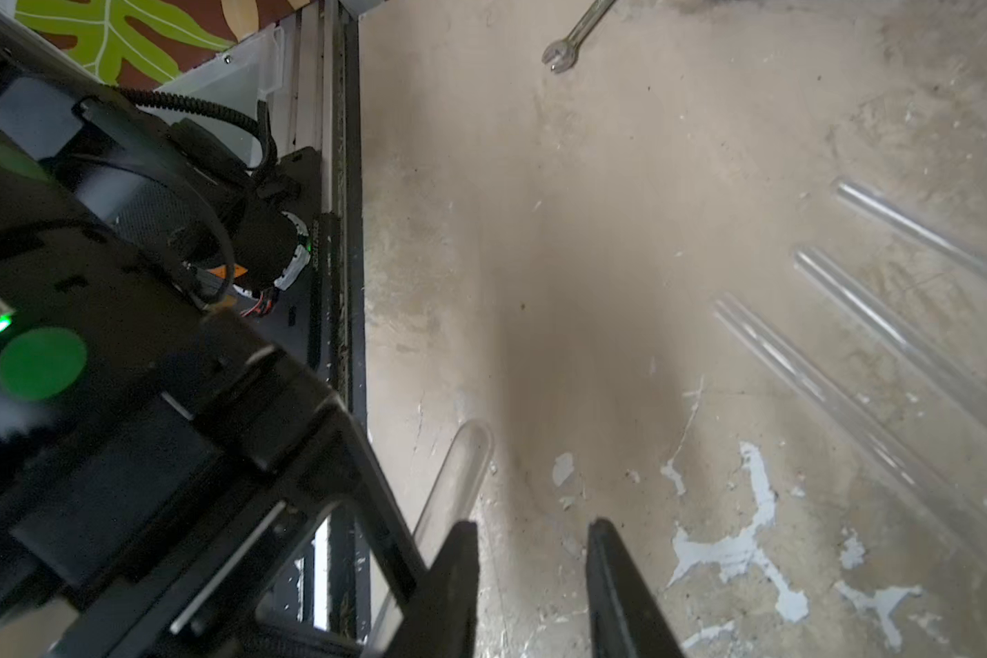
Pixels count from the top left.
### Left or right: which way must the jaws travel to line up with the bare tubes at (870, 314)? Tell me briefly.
Right, as far as I can tell.

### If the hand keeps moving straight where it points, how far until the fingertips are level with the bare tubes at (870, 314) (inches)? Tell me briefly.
5.8 in more.

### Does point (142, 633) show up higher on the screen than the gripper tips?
No.

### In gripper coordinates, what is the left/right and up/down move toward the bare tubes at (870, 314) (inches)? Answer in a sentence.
It's 6.9 in to the right and 1.3 in down in the gripper's frame.

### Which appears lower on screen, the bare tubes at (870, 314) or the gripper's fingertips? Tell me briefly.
In the image, the gripper's fingertips appear lower than the bare tubes at (870, 314).

